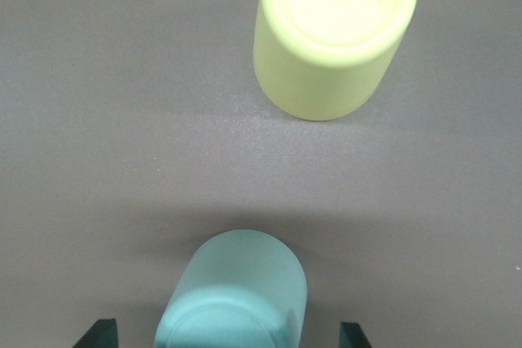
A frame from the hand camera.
From the camera's view, to catch the mint cup at (232,337) before it topples sideways into the yellow cup at (335,33), put the support on its left or right side? -> right
In a mirror-image copy of the picture, is the mint cup at (232,337) farther right than the yellow cup at (335,33)? -> yes
